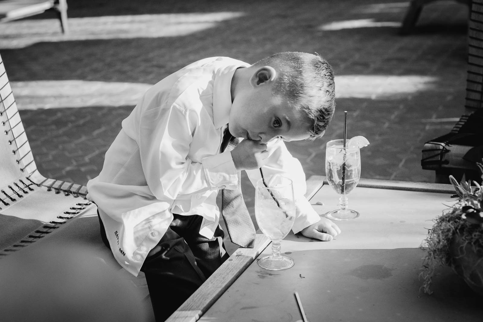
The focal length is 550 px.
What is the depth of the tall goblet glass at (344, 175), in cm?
160.6
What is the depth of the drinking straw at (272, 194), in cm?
134.3
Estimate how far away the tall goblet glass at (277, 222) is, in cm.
135.4
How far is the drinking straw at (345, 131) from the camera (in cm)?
161.4
